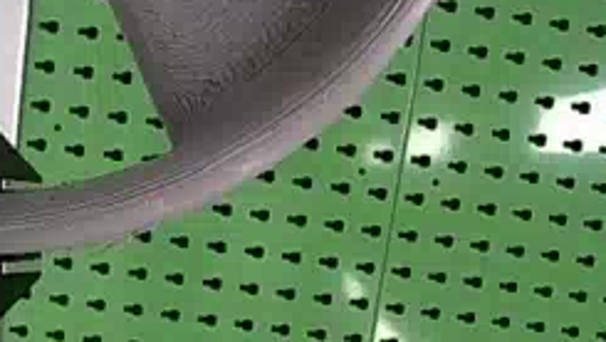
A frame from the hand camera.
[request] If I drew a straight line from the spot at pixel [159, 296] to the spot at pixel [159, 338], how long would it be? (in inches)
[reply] around 2.2 inches
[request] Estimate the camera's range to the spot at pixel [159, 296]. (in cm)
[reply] around 67.1 centimeters
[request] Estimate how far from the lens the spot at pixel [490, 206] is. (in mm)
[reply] around 703 millimeters
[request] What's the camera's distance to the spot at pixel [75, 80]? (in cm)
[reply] around 66.6 centimeters
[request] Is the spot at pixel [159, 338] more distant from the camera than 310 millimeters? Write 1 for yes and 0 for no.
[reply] 1
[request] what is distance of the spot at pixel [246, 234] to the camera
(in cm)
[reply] around 68.2 centimeters
